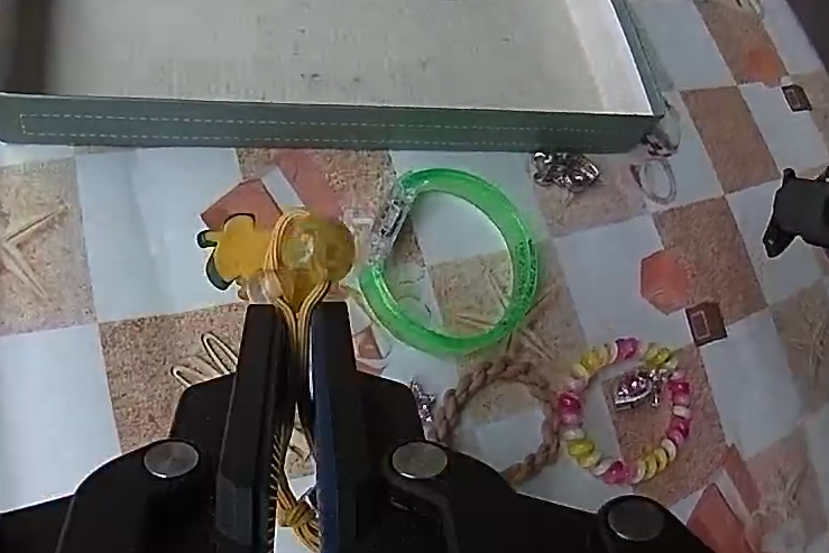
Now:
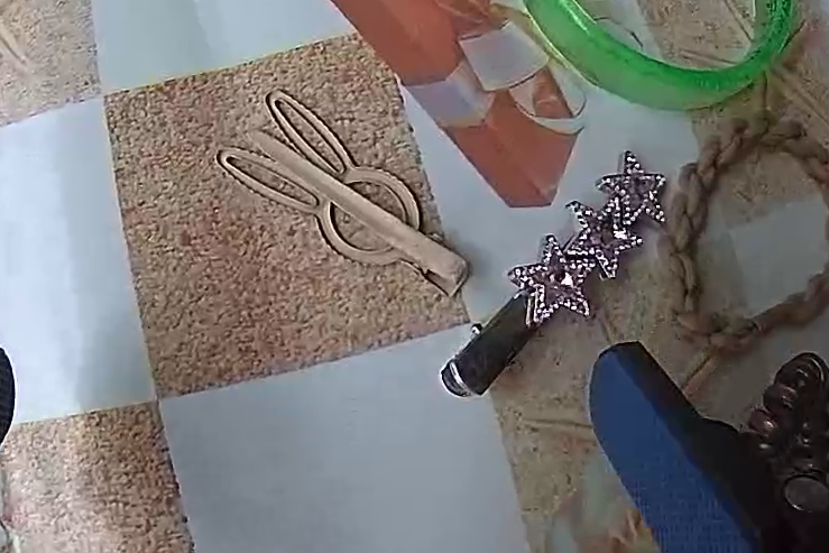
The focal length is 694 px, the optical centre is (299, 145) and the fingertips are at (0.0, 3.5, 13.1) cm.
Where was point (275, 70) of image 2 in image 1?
[205, 318]
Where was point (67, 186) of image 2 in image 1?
[74, 379]
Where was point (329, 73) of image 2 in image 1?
[238, 324]
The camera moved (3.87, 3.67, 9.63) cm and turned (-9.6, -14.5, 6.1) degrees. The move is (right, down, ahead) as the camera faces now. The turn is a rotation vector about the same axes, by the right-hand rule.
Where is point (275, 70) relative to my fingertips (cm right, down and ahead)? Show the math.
In image 1: (205, 318)
Lens distortion: small
Corrected for the turn = (205, 318) rotated by (9.6, 14.5, -6.1) degrees = (394, 198)
Parallax in y = 198 - 70 = 128 px
Pixels from centre = 198 - 145 = 53 px
Depth = (focal length × move down - pixels from centre × move ahead) / parallax = (694 × 3.67 - 53 × 9.63) / 128 = (2546.98 - 510.39) / 128 = 2036.59 / 128 = 15.9 cm
Right of the camera = (x - centre x) × depth / focal length = (275 - 299) × 15.9 / 694 = -0.5 cm
Down from the camera = (y - centre y) × depth / focal length = (70 - 145) × 15.9 / 694 = -1.7 cm
Offset = (right, down, depth) - fingertips = (-0.5, -1.7, 15.9) - (0.0, 3.5, 13.1) = (-0.5, -5.2, 2.8) cm
Between the fingers? no
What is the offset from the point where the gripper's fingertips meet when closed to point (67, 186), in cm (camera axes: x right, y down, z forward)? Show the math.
In image 1: (74, 379)
Lens distortion: noticeable, but triangulation still works here
Corrected for the turn = (74, 379) rotated by (9.6, 14.5, -6.1) degrees = (280, 260)
Parallax in x = 280 - 67 = 213 px
Pixels from centre = 280 - 299 = -19 px
Depth = (focal length × move right - pixels from centre × move ahead) / parallax = (694 × 3.87 - (-19) × 9.63) / 213 = (2685.78 - (-182.97)) / 213 = 2868.75 / 213 = 13.5 cm
Right of the camera ≈ -4.7 cm
Down from the camera ≈ 0.8 cm
Offset = (right, down, depth) - fingertips = (-4.7, 0.8, 13.5) - (0.0, 3.5, 13.1) = (-4.7, -2.7, 0.4) cm
Between the fingers? no
